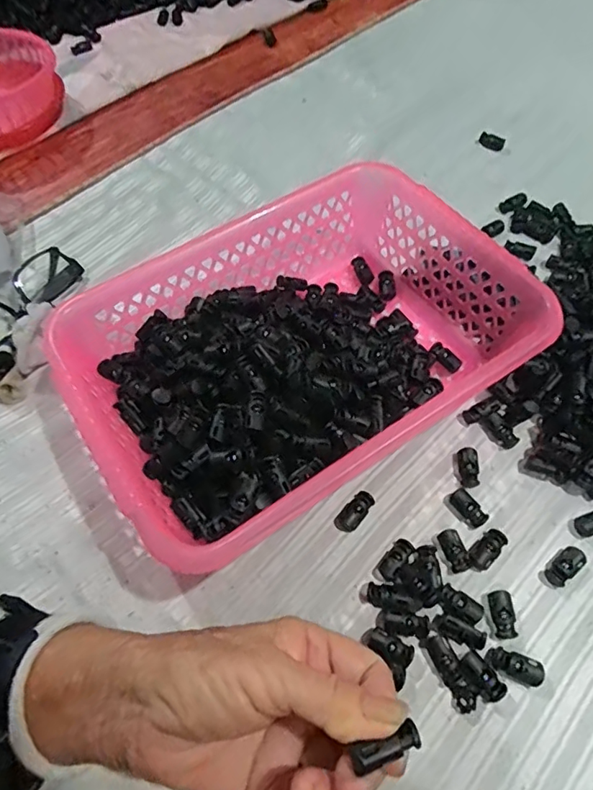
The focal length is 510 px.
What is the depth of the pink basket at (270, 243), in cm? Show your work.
Endpoints: (114, 502), (500, 245)
Physical span ≈ 33.8 cm
Span in pixels = sqrt((500 - 114)^2 + (502 - 245)^2) = 464 px
Depth = focal length * physical span / span in pixels = 510 * 33.8 / 464 = 37.2 cm
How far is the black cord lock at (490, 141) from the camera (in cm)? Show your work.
Endpoints: (479, 136), (504, 147)
Physical span ≈ 3.0 cm
Span in pixels = sqrt((504 - 479)^2 + (147 - 136)^2) = 27 px
Depth = focal length * physical span / span in pixels = 510 * 3.0 / 27 = 56.7 cm
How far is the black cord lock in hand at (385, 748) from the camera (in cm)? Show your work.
Endpoints: (351, 762), (418, 732)
Physical span ≈ 2.8 cm
Span in pixels = sqrt((418 - 351)^2 + (762 - 732)^2) = 73 px
Depth = focal length * physical span / span in pixels = 510 * 2.8 / 73 = 19.6 cm
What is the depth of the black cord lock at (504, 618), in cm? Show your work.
Endpoints: (496, 590), (508, 639)
Physical span ≈ 3.1 cm
Span in pixels = sqrt((508 - 496)^2 + (639 - 590)^2) = 50 px
Depth = focal length * physical span / span in pixels = 510 * 3.1 / 50 = 31.6 cm
